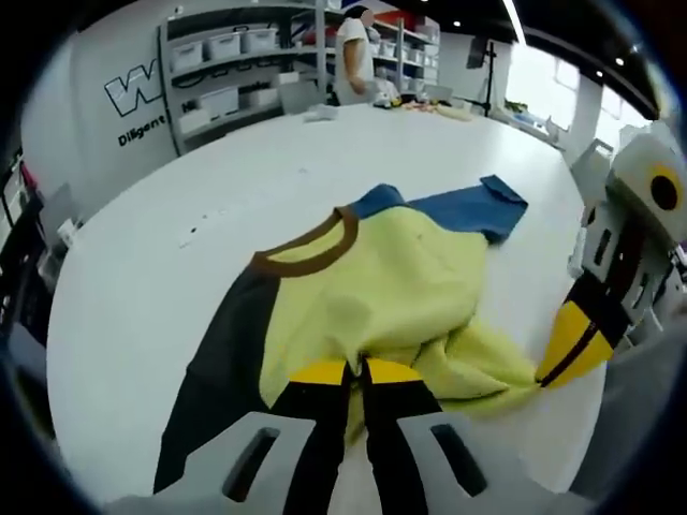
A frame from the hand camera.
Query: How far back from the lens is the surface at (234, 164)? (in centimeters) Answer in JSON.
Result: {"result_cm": 47.3}
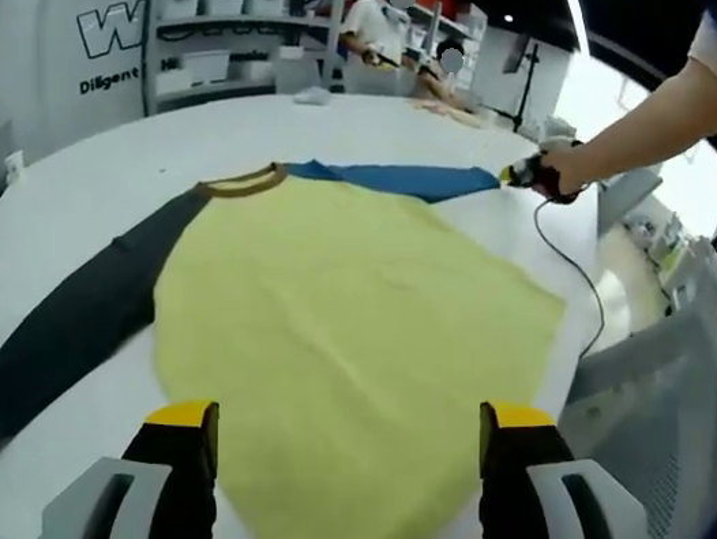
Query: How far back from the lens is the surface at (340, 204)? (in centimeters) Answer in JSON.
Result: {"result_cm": 35.7}
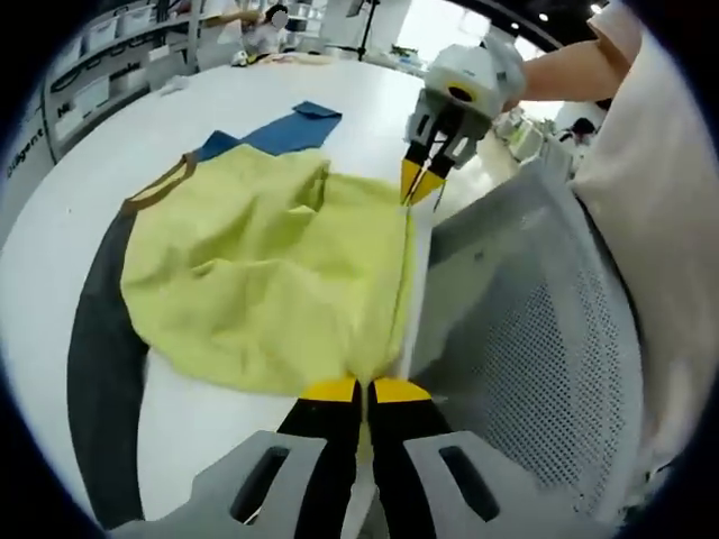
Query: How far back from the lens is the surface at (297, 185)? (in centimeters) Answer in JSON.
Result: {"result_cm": 24.1}
